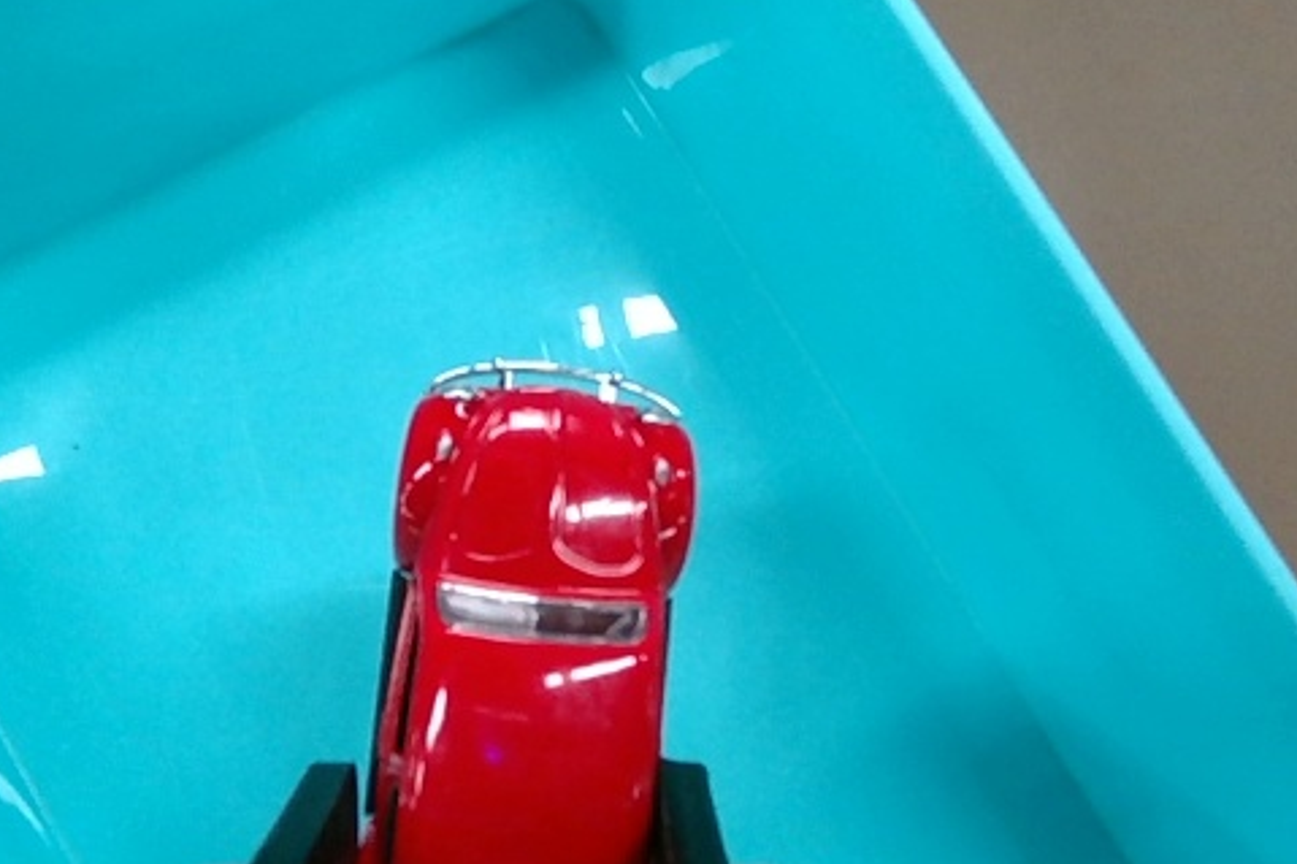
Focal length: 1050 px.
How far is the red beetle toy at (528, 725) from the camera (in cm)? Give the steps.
True span ≈ 3.8 cm
Edges: (376, 712), (659, 737)
Span in pixels = √((659 − 376)² + (737 − 712)²) = 284 px
Depth = focal length × true span ÷ span in pixels = 1050 × 3.8 ÷ 284 = 14.0 cm
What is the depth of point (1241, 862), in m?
0.222
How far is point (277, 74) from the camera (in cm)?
24.9
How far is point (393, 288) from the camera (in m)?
0.269
